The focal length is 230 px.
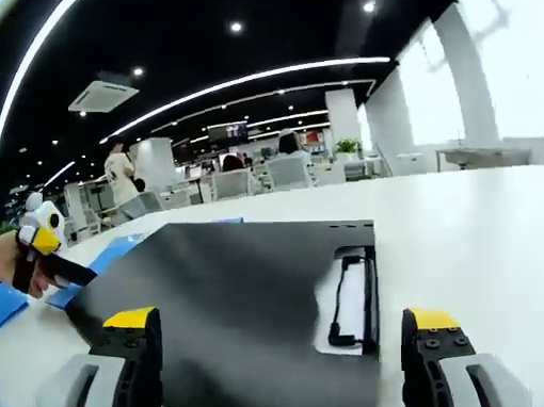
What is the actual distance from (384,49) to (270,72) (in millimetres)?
2213

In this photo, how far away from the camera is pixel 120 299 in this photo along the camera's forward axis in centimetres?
17.0

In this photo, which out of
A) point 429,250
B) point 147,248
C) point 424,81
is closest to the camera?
point 429,250

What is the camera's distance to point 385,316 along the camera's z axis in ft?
0.460

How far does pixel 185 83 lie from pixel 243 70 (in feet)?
3.793

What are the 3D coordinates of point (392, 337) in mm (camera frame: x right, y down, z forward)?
(81, 90, 118)

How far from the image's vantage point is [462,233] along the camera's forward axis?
249 mm

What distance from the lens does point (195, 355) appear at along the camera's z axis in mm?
111

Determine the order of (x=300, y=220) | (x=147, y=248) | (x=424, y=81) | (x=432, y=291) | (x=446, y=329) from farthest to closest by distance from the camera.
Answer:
(x=424, y=81) > (x=300, y=220) > (x=147, y=248) > (x=432, y=291) > (x=446, y=329)

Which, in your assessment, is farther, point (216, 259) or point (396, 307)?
point (216, 259)

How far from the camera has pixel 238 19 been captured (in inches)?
88.19

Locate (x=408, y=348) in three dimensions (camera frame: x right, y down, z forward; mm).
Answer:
(60, 64, 71)

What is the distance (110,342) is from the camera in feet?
0.209

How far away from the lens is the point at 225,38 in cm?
264.0

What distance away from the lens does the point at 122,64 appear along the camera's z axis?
2.368 meters

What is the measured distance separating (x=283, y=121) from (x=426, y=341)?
19.996ft

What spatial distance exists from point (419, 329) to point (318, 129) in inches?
242.00

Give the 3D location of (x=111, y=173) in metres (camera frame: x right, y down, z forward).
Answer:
(-1.795, -0.356, 2.050)

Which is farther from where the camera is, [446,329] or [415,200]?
[415,200]

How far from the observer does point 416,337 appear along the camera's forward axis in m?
0.068

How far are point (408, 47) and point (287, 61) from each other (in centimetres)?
222.9

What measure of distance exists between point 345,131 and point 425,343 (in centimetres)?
612.2

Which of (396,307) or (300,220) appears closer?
(396,307)
